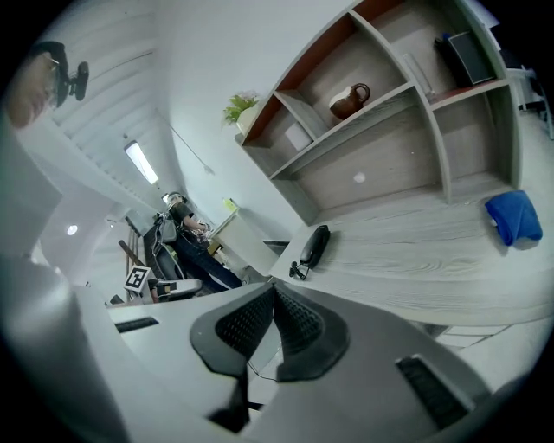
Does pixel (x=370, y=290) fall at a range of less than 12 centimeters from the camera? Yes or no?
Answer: No
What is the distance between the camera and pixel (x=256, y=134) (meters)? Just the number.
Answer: 0.551
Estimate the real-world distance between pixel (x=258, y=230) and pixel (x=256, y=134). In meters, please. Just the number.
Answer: 1.448
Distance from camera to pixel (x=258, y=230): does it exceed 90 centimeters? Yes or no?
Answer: Yes
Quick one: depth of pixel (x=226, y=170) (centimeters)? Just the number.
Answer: 123.3
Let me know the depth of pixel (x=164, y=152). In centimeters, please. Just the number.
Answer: 195.3
